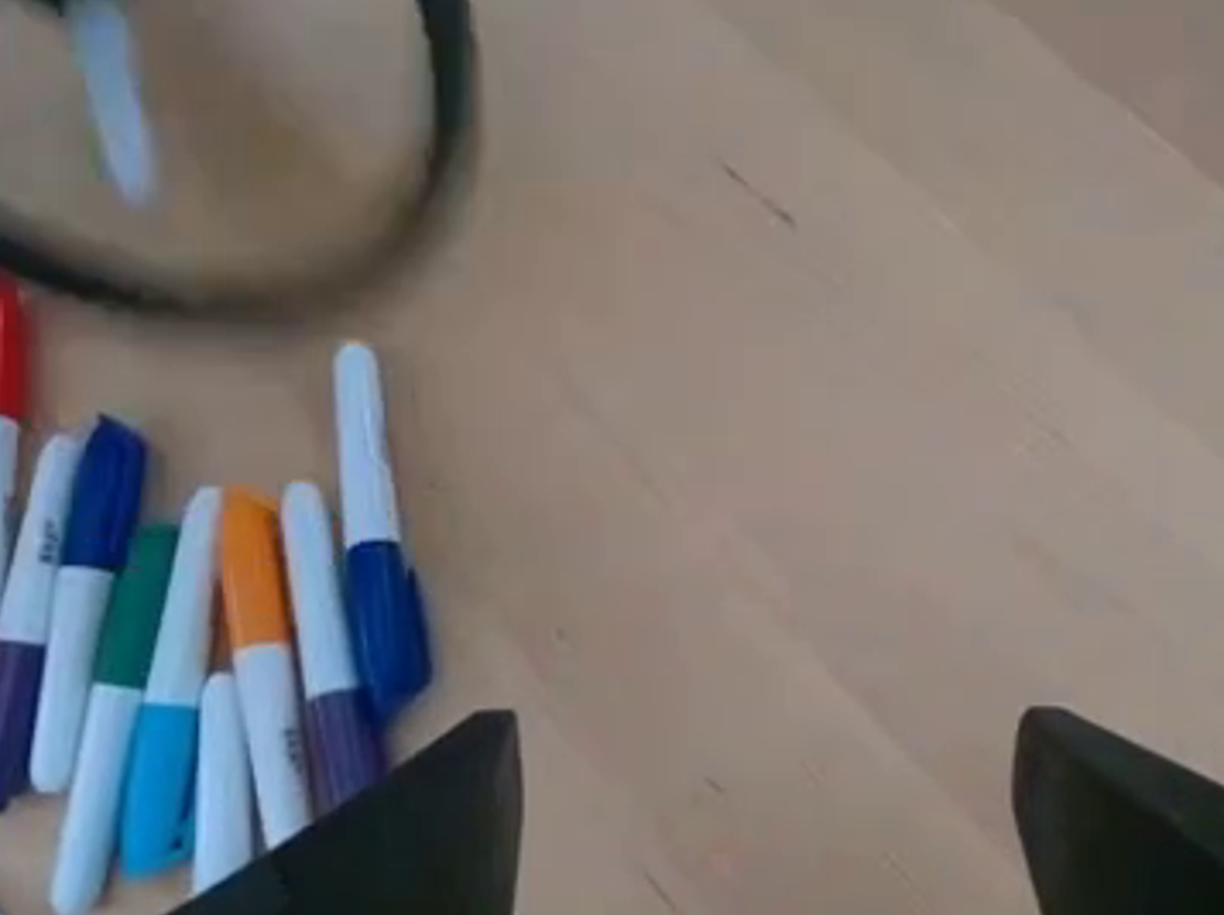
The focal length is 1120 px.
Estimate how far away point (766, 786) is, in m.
0.23
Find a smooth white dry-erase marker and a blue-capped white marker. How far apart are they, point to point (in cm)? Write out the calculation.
Smooth white dry-erase marker: pixel (114, 464), depth ~ 25.9 cm
Blue-capped white marker: pixel (389, 625), depth ~ 24.2 cm
Offset across the image ~ 7.8 cm
Depth offset = 25.9 - 24.2 = 1.7 cm
Total distance = sqrt(offset across the image**2 + depth offset**2) = sqrt(7.8**2 + 1.7**2) = 8.0 cm
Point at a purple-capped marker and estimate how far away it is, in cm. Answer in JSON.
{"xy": [22, 615], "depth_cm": 25.2}
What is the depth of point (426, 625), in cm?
25.0
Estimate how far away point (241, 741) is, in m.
0.24
